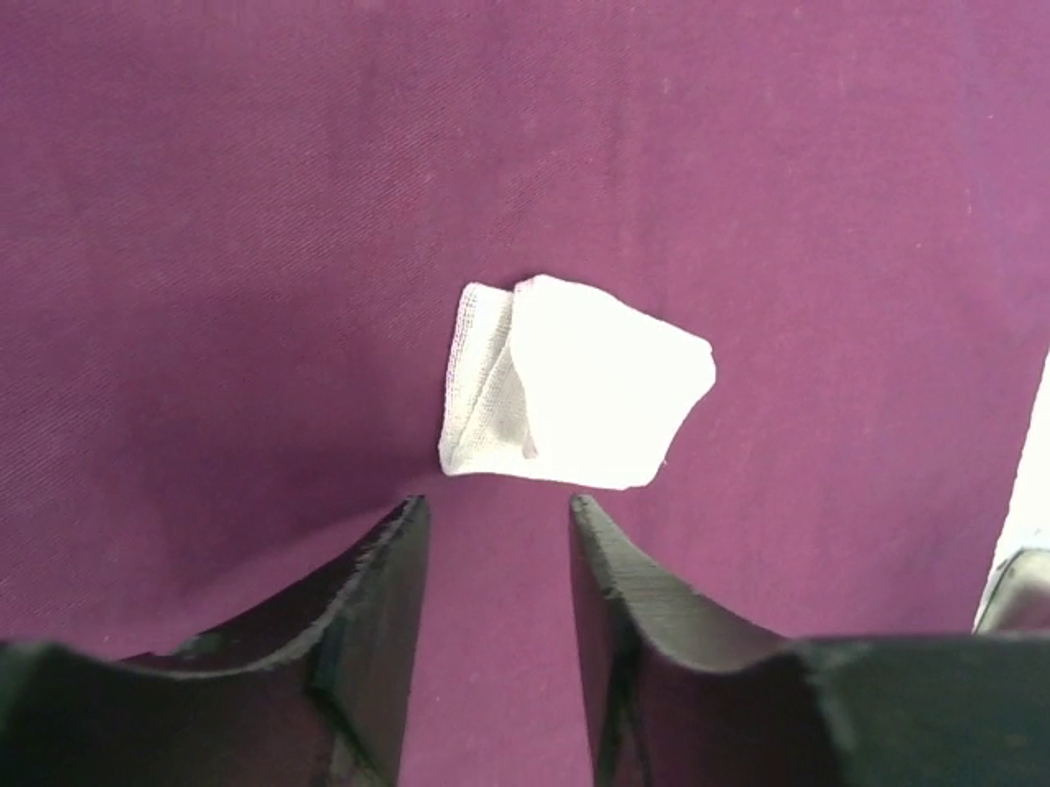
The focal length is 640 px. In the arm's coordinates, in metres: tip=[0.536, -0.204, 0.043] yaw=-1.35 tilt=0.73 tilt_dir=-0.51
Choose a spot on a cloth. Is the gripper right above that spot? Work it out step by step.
Cloth: at (570, 386)
Where the gripper would land: (460, 470)
Gap right in the image ≈ 0.033 m
Gap up in the image ≈ 0.018 m
Image right, in the arm's axes = (cos(yaw), sin(yaw)) = (cos(-1.35), sin(-1.35)) = (0.219, -0.976)
Image up, in the arm's axes = (-sin(yaw), cos(yaw)) = (0.976, 0.219)
Move = gap right * image right + gap up * image up = 0.033 * (0.219, -0.976) + 0.018 * (0.976, 0.219) = (0.025, -0.028) m
New position = tip + move = (0.536, -0.204) + (0.025, -0.028) = (0.561, -0.232) m
Distance to move = sqrt(0.025^2 + (-0.028)^2) = 0.038 m
Lined up (within 0.02 m)? 0.038 >= 0.02, so no
